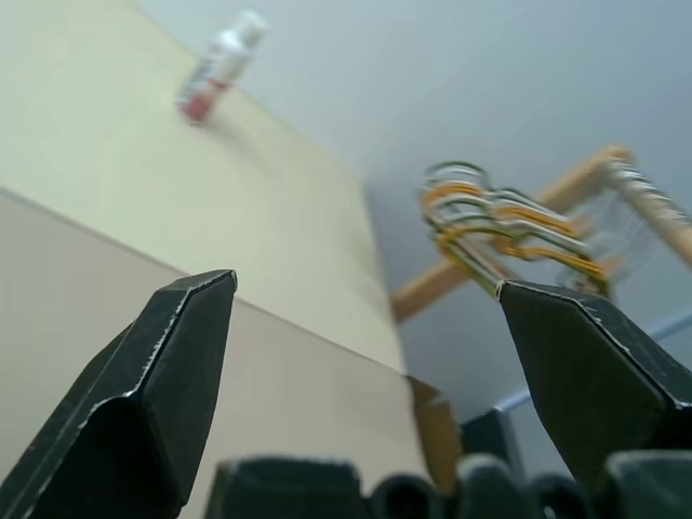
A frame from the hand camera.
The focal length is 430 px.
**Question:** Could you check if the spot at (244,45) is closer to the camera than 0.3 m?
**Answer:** no

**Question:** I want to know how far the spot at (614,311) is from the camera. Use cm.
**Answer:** roughly 7.4 cm

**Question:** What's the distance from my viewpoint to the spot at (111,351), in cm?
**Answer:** roughly 6.3 cm

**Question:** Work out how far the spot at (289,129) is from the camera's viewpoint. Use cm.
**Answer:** roughly 65.6 cm

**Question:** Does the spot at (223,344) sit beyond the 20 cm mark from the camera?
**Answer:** no

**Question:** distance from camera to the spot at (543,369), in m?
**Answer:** roughly 0.085 m

